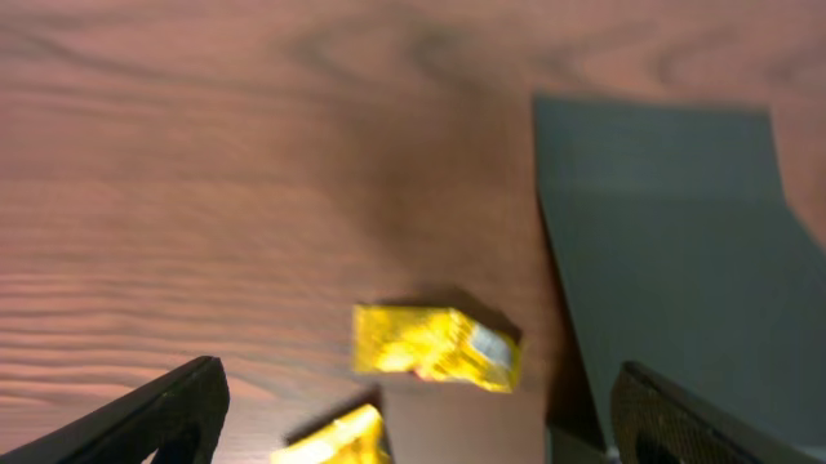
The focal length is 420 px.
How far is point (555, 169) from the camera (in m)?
0.32
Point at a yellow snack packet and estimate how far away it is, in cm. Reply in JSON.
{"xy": [429, 342], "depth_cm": 25.5}
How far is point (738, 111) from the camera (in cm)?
34.4
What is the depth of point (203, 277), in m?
0.28
